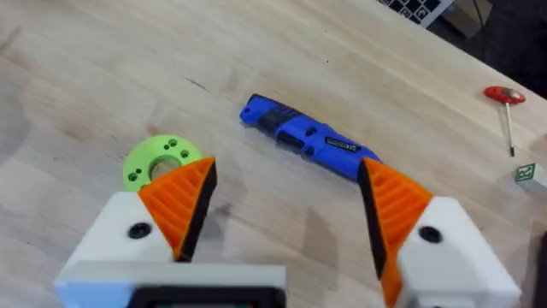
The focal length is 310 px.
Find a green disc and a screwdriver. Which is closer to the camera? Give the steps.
Green disc: at (166, 146), depth ≈ 36.9 cm
Screwdriver: at (502, 94), depth ≈ 54.4 cm
Compare the depths: 36.9 < 54.4
Closer: green disc
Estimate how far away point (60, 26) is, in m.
0.398
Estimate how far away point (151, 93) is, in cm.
40.0
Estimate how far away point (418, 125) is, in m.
0.493
